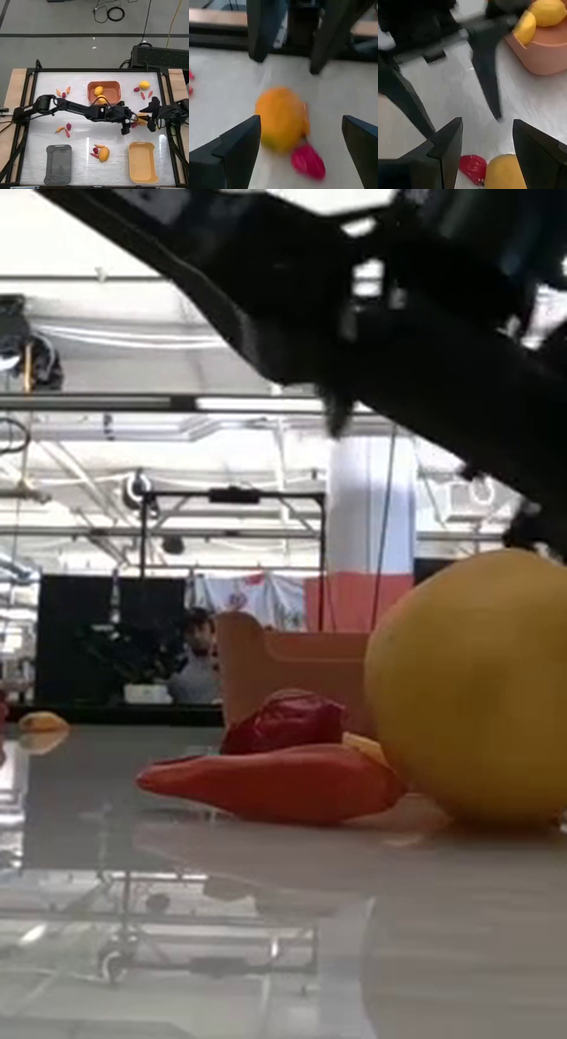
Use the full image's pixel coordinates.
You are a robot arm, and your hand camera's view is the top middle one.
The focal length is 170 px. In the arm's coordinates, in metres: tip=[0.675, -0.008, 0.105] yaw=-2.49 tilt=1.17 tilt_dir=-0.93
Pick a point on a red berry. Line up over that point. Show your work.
Red berry: pixel (307, 160)
Spot straight below the gripper: (295, 178)
Error right in the image ≈ 0.011 m
Error up in the image ≈ 0.011 m
Image right, in the arm's axes = (cos(yaw), sin(yaw)) = (cos(-2.49), sin(-2.49)) = (-0.795, -0.606)
Image up, in the arm's axes = (-sin(yaw), cos(yaw)) = (0.606, -0.795)
Move = error right × image right + error up × image up = 0.011 × (-0.795, -0.606) + 0.011 × (0.606, -0.795) = (-0.002, -0.015) m
Target = tip + move = (0.675, -0.008) + (-0.002, -0.015) = (0.673, -0.023) m
Distance to move = √((-0.002)² + (-0.015)²) = 0.015 m
Lined up to begin with (within 0.02 m)? 0.015 < 0.02, so yes
